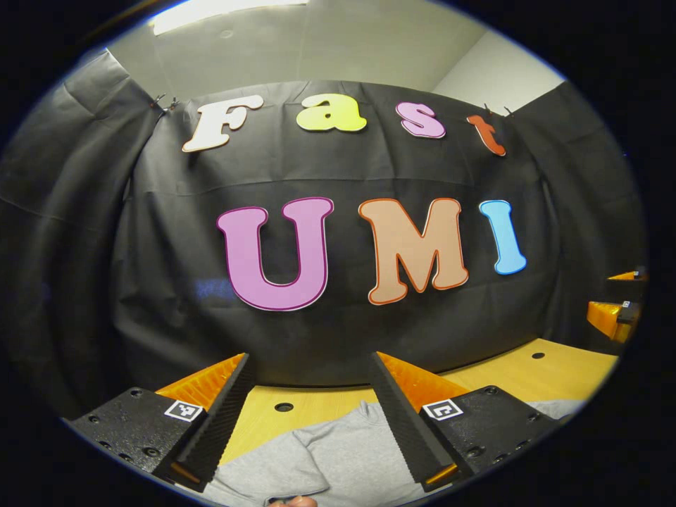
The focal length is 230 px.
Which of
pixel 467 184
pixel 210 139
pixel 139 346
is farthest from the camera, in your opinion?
pixel 467 184

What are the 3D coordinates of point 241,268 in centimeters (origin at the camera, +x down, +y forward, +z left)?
(4.6, 55.9, 25.7)

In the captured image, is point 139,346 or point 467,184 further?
point 467,184

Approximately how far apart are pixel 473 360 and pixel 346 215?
0.670 m

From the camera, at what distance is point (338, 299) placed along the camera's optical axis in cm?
58.5

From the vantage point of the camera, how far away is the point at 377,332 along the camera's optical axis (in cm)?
59.8

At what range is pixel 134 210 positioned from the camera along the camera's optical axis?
18.70 inches

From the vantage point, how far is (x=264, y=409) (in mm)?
445

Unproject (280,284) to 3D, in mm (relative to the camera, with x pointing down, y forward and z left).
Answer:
(92, 572, 150)

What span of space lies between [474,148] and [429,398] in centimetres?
98.9

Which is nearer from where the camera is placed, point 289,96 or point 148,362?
point 148,362

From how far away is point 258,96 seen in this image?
0.665 metres

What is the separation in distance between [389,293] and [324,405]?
395 mm

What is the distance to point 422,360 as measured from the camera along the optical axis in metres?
0.575

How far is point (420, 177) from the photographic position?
65.7cm

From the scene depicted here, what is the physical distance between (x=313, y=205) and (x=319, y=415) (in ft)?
2.039

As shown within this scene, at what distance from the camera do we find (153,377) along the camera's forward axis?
0.415 m
